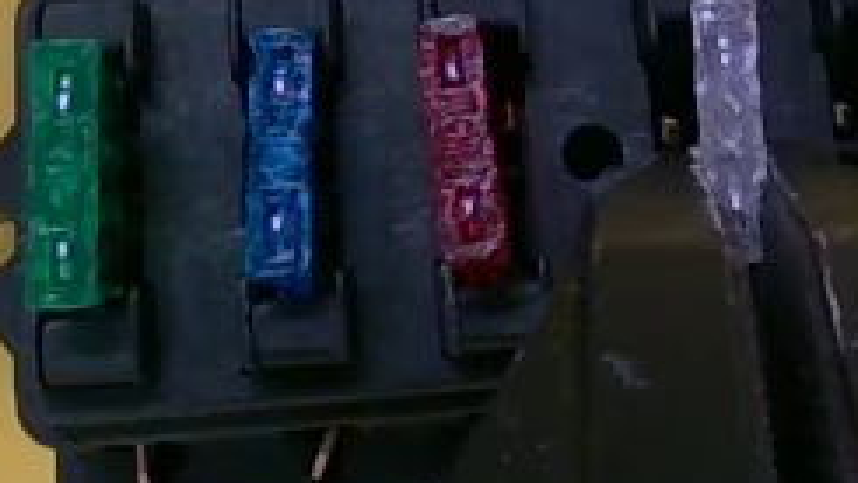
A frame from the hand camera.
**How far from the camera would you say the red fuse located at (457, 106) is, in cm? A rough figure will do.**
11 cm

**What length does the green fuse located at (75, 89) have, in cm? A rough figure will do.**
2 cm

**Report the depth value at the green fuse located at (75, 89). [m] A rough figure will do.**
0.11 m

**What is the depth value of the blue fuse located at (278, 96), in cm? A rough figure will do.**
11 cm

